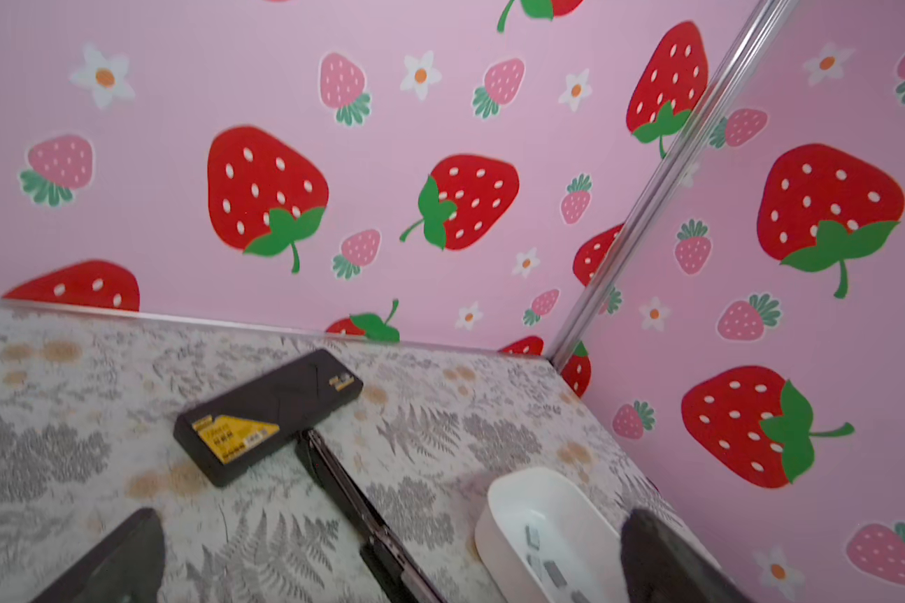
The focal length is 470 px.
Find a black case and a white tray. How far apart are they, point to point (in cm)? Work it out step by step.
Black case: at (290, 398), depth ≈ 59.9 cm
White tray: at (533, 497), depth ≈ 61.7 cm
Gap across the image ≈ 33.9 cm
Depth gap = 61.7 − 59.9 = 1.8 cm
Total distance = √(gap across the image² + depth gap²) = √(33.9² + 1.8²) = 33.9 cm
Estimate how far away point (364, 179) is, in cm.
71.4
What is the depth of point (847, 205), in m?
0.677
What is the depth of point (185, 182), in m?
0.624
